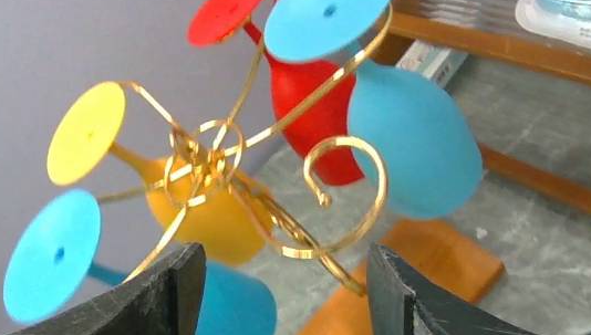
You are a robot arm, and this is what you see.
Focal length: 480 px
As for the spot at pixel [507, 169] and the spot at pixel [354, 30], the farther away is the spot at pixel [507, 169].
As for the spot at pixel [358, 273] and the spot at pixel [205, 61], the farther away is the spot at pixel [205, 61].
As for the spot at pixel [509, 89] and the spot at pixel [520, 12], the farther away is the spot at pixel [509, 89].
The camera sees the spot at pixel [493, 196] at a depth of 20.1 in.
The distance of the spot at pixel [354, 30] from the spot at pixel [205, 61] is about 16.7 in.
